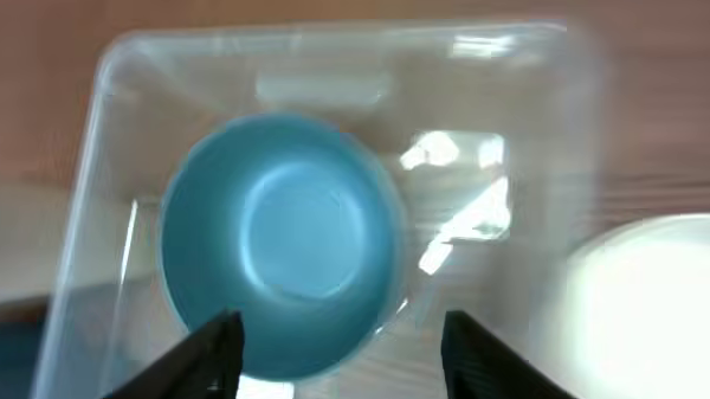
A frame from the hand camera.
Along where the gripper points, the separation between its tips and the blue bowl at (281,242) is 7 inches.
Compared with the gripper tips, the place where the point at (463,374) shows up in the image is lower.
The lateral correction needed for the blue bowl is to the left.
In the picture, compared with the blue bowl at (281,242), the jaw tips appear lower.
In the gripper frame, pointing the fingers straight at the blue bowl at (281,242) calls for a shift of 2 inches to the left and 3 inches down.
